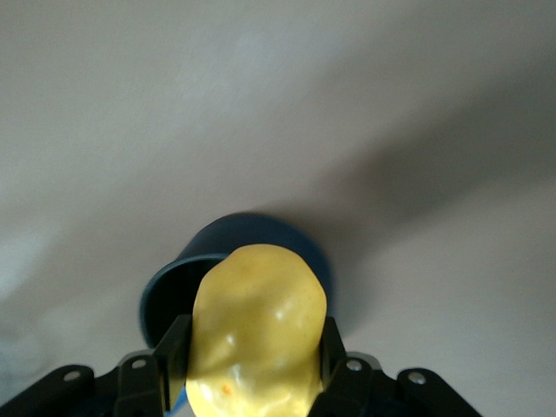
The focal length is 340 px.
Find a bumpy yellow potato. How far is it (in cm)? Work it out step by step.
Location: (259, 308)
Edges: (193, 328), (319, 336)
Span in pixels = √((319 − 193)² + (336 − 328)²) = 126 px
Actual span ≈ 5.1 cm
Depth = focal length × actual span / span in pixels = 340 × 5.1 / 126 = 13.8 cm
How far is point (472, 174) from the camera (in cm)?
26.7
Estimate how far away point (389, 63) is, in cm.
24.5
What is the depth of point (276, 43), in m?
0.253
